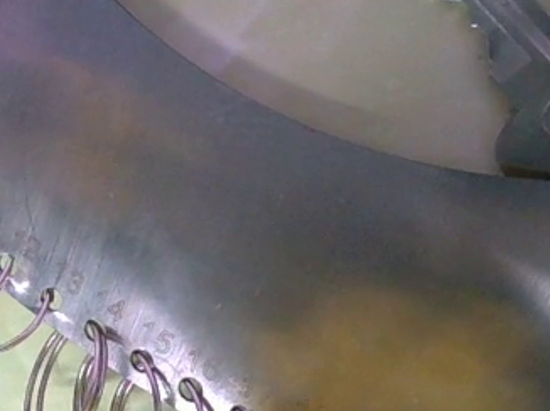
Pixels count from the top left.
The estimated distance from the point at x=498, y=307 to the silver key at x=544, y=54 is 1.4 inches.
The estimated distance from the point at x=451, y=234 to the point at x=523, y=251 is 0.4 inches.
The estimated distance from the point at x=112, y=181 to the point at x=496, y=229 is 2.3 inches.
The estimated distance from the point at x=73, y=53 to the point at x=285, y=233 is 1.8 inches.
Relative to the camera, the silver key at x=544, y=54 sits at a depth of 3.5 inches.
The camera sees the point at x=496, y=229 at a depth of 3.6 inches.
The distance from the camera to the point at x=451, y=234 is 3.7 inches.
